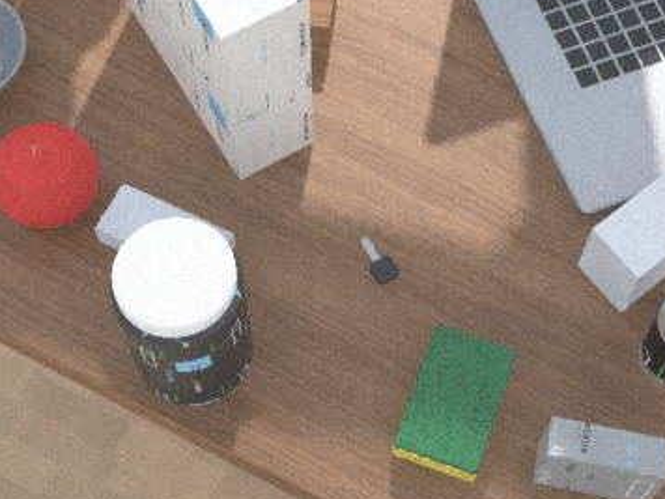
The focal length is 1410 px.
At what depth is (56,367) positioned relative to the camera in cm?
104.0

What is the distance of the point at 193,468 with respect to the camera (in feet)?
5.435

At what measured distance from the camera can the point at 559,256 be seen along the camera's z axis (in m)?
1.060

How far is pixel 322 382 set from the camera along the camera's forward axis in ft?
3.355

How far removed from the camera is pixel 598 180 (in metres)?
1.072

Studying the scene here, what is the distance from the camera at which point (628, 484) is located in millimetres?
948

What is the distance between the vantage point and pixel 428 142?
43.23 inches

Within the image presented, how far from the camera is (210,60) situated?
3.149ft
